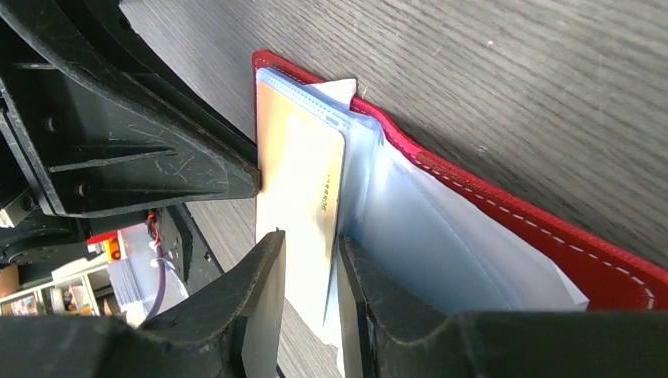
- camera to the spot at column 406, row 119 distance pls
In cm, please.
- 11.9 centimeters
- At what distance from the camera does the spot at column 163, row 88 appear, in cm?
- 16.7 centimeters
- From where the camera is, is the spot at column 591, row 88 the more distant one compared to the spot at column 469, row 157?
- no
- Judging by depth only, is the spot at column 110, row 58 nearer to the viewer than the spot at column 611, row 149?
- no
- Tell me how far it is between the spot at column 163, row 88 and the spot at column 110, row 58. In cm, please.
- 2.3 centimeters
